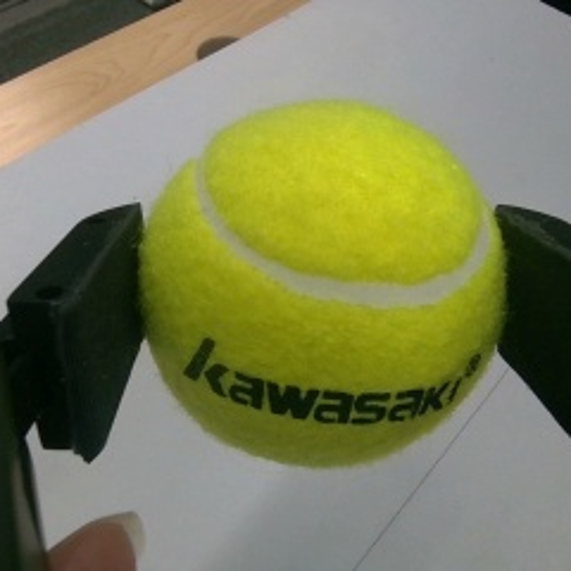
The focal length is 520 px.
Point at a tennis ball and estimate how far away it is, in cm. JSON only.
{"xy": [322, 251], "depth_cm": 8.2}
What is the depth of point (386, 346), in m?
0.080
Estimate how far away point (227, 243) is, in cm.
8.5
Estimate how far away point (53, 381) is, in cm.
7.9
